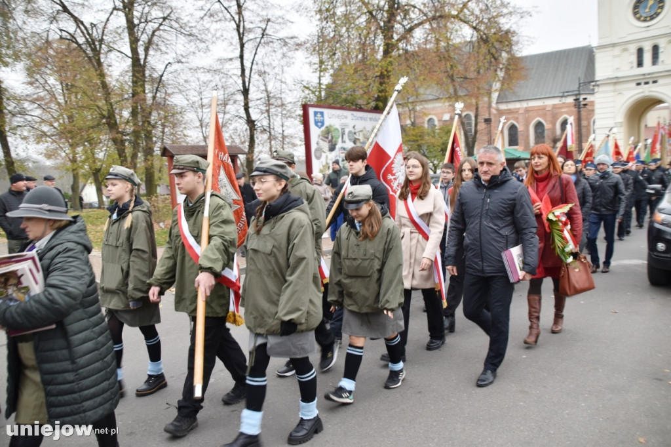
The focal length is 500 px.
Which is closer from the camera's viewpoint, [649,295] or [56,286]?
[56,286]

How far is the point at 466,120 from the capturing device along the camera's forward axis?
190ft

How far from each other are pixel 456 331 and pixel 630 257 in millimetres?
5867

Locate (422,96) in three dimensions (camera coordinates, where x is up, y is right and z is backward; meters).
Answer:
(4.49, 3.10, -17.86)

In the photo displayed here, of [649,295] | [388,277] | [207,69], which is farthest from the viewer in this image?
[207,69]

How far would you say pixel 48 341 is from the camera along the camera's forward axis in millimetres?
2541

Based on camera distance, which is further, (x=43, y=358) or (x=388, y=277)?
(x=388, y=277)

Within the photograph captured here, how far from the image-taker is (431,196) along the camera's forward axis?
4820mm

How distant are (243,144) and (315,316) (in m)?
19.5

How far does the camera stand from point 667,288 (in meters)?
7.14

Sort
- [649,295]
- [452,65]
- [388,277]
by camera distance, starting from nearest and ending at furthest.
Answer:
[388,277], [649,295], [452,65]

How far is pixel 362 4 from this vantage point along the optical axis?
626 inches

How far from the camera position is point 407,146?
56.0 ft

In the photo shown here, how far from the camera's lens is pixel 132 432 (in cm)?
357

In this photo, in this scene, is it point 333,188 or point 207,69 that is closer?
point 333,188

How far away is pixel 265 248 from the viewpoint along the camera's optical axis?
320 cm

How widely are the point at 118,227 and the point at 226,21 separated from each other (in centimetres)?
1831

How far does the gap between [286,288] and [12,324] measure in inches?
56.2

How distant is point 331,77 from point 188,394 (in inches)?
545

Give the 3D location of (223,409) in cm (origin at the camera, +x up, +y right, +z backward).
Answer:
(-143, -86, -388)

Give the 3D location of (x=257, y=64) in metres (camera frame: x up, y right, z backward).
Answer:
(6.62, -3.24, -21.02)

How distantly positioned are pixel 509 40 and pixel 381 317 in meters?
16.0

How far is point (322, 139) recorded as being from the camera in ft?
37.8
